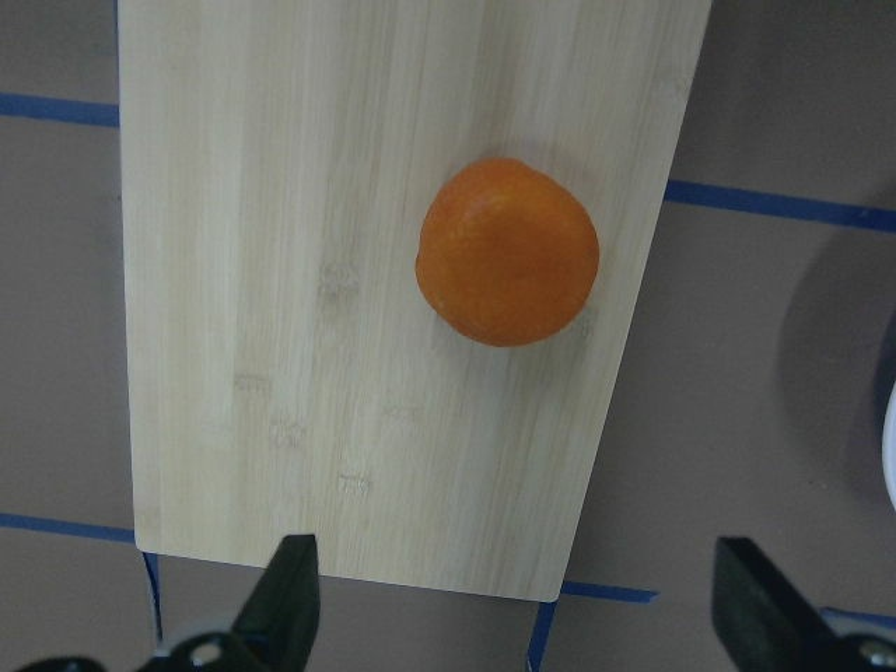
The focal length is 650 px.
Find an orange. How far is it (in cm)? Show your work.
Pixel: (507, 254)
Opposite edges: (426, 215), (588, 296)
Size in the image = √((588 − 426)² + (296 − 215)²) = 181 px
Real size ≈ 6.9 cm
Distance from the camera = focal length × real size / size in the image = 650 × 6.9 / 181 = 24.8 cm
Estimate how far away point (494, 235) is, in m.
0.233
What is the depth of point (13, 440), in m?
0.354
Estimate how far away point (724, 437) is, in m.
0.346
